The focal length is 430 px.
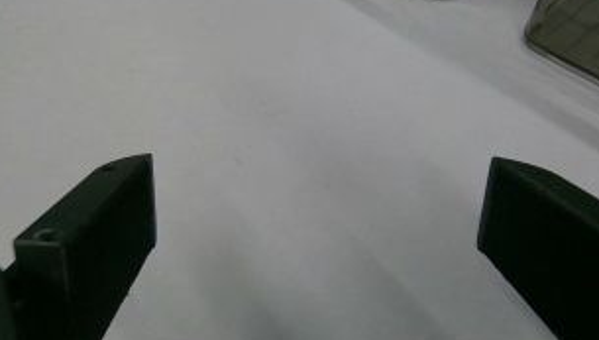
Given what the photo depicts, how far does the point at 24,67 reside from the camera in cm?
18.9

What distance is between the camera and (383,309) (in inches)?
4.95

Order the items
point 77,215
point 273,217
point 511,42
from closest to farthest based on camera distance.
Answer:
point 77,215
point 273,217
point 511,42

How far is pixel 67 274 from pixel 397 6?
0.614 feet

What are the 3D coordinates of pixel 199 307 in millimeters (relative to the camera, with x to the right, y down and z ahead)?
(-30, 41, 127)

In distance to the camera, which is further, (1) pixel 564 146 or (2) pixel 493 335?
(1) pixel 564 146

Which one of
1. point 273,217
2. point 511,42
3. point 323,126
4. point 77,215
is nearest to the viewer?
point 77,215

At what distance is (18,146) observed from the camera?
0.16 meters

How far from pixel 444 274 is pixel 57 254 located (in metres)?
0.11

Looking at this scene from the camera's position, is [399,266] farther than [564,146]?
No

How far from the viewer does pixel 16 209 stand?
5.79 inches

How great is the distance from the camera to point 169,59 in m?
0.19

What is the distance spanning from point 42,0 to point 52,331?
220mm

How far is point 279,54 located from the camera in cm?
18.7

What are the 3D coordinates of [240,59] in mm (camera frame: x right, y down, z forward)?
(-26, -49, 186)

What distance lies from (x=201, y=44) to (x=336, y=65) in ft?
0.21

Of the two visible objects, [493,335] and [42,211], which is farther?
[42,211]

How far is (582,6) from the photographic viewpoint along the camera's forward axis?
0.524 feet

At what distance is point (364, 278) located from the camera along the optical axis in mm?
131

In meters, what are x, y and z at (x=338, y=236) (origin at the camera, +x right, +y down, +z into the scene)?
(0.012, 0.021, 0.139)

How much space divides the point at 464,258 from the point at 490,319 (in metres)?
0.02

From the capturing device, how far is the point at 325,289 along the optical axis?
12.9 cm

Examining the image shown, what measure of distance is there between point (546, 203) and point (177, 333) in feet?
0.33
